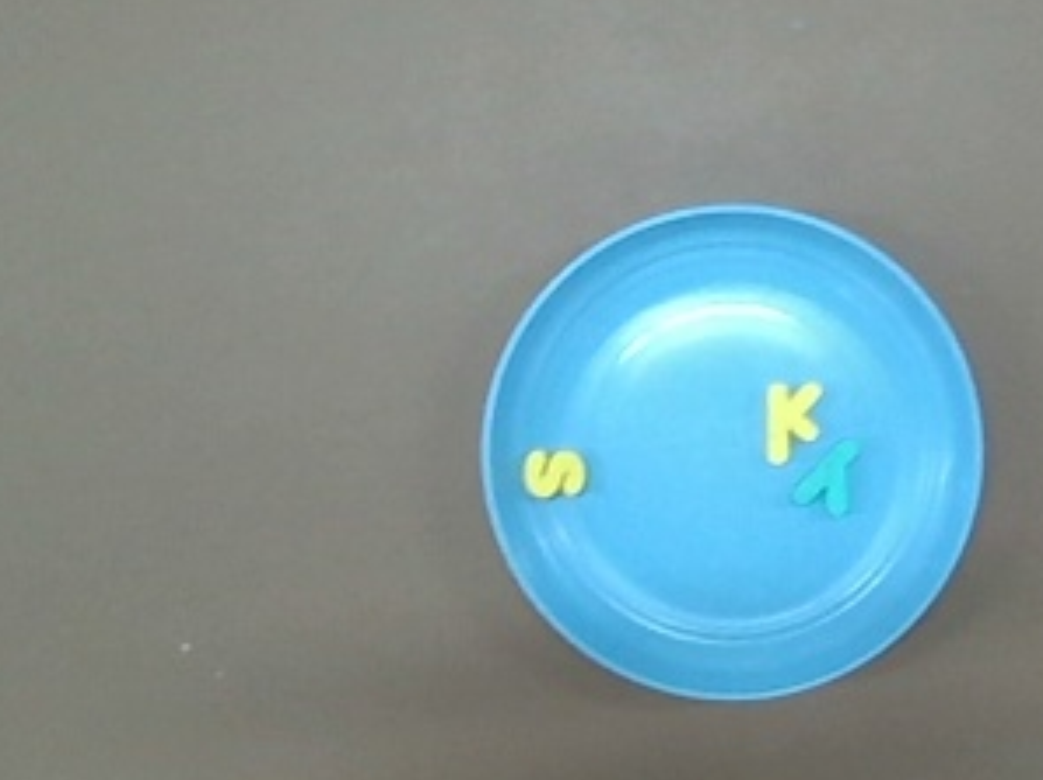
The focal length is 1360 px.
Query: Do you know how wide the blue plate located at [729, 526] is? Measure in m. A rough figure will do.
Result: 0.20 m
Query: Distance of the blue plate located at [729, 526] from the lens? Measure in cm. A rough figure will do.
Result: 56 cm
